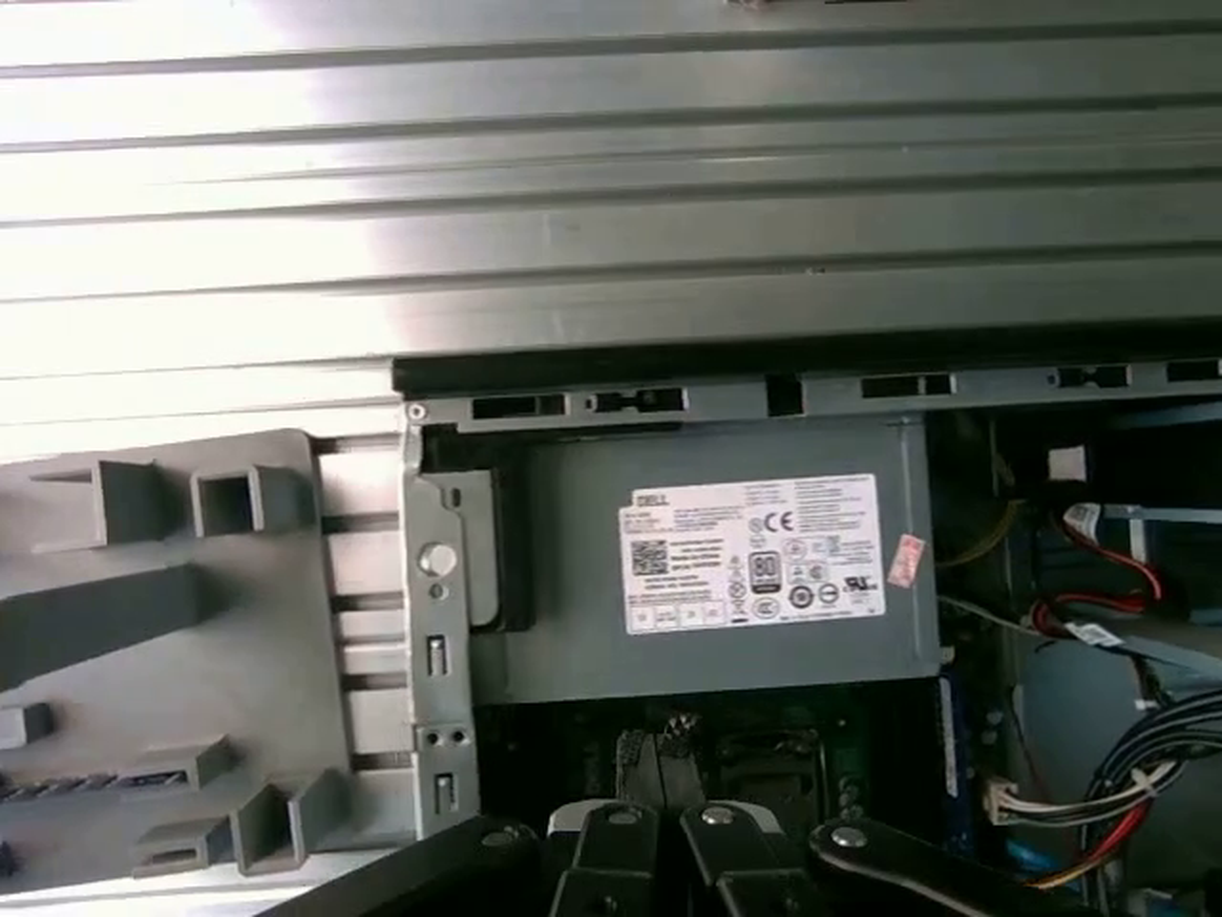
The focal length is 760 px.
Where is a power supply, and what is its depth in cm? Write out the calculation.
Position in the image: (707, 574)
Endpoints: (691, 422), (707, 689)
Apparent size = sqrt((707 - 691)^2 + (689 - 422)^2) = 267 px
True size: about 7.9 cm
Distance from the camera = focal length * true size / apparent size = 760 * 7.9 / 267 = 22.5 cm
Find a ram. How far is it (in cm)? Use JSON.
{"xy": [62, 788], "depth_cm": 35.4}
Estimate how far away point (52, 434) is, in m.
0.375
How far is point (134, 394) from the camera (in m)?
0.377
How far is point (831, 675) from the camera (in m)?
0.225
